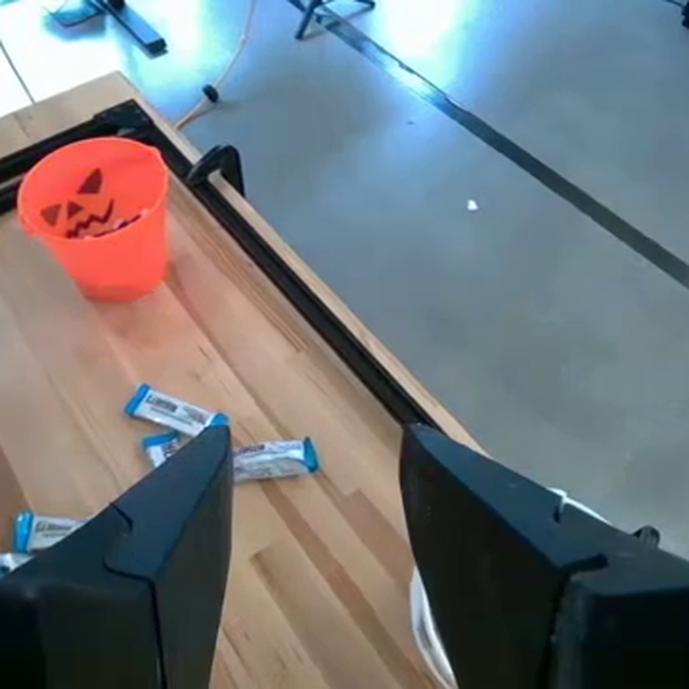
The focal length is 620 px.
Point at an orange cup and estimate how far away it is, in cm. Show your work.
Location: (94, 188)
Edges: (92, 138), (92, 297)
Apparent span = 297 - 138 = 159 px
True span ~ 16.8 cm
Depth = focal length * true span / apparent span = 620 * 16.8 / 159 = 65.5 cm
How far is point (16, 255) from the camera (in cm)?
71.6
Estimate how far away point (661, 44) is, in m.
2.37
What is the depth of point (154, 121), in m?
0.81
